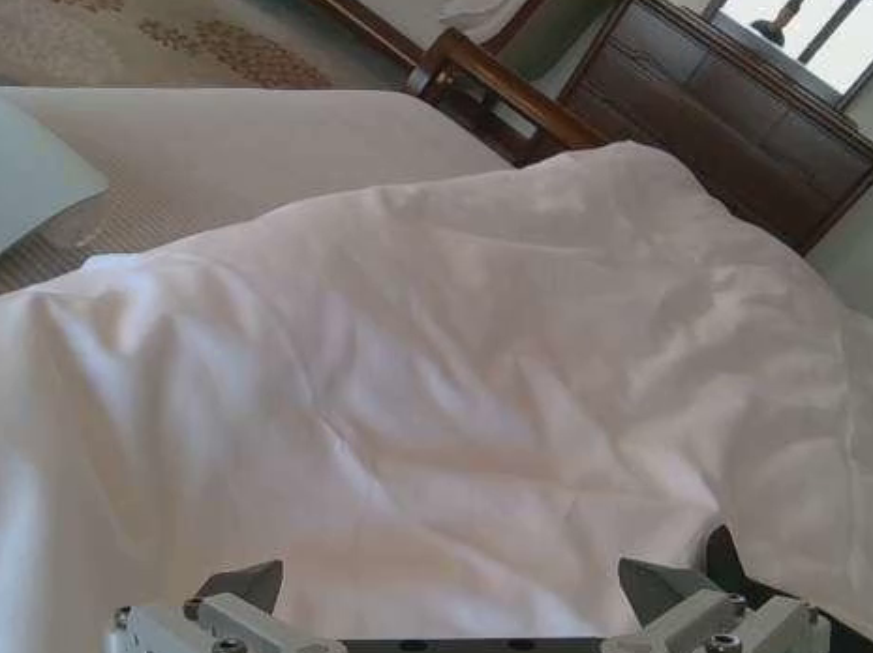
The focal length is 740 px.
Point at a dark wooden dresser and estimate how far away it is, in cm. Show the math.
Position in the image: (665, 81)
Edge pixels: (596, 38), (846, 208)
Size in the image = sqrt((846 - 596)^2 + (208 - 38)^2) = 302 px
True size: about 108.5 cm
Distance = focal length * true size / size in the image = 740 * 108.5 / 302 = 265.9 cm
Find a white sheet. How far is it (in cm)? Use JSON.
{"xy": [457, 394], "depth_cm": 43.1}
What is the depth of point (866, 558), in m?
0.56
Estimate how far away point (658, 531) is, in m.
0.41
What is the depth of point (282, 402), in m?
0.34
